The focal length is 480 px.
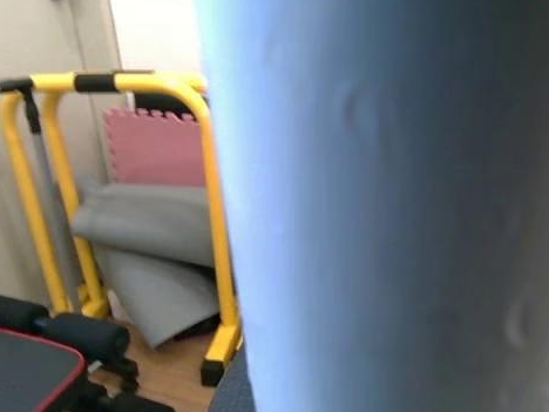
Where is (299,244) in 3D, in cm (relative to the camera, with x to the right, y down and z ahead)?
(0.5, 0.7, 8.5)

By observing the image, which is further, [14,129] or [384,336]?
[14,129]

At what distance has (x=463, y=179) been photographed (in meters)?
0.07

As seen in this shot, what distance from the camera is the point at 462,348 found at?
0.271ft

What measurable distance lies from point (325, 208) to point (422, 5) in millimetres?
35

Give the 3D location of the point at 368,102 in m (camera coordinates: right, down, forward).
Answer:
(0.015, -0.017, 0.075)

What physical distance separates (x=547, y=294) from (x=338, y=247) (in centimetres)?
3.9

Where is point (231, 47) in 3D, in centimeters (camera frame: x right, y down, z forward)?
(-0.7, -2.8, 8.4)

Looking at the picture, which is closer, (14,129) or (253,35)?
(253,35)

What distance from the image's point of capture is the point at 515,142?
0.242 ft

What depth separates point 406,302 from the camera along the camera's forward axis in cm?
8.1

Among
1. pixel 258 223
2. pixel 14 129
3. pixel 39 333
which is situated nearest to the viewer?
pixel 258 223

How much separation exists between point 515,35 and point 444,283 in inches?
1.62

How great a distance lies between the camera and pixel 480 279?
3.14 inches

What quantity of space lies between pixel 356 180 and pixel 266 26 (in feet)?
0.10

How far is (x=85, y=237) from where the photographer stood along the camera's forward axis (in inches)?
45.94

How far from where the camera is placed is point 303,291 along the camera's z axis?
86mm

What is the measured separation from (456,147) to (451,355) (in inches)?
1.46

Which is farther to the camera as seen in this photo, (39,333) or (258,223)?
(39,333)

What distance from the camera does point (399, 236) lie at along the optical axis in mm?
79

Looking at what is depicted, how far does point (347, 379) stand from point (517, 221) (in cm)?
3.9

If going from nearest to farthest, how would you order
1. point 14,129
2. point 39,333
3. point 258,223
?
point 258,223
point 39,333
point 14,129

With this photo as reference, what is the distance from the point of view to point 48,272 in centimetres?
122.5
